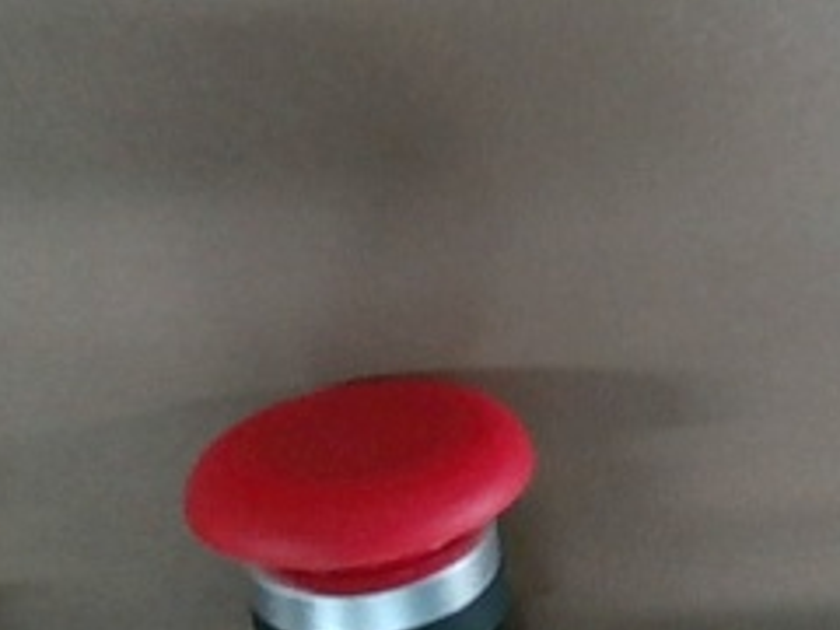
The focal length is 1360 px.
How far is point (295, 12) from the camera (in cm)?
15.9
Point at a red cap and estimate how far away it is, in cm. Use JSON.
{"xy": [351, 488], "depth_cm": 14.8}
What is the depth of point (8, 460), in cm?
17.3
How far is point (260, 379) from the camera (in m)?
0.171
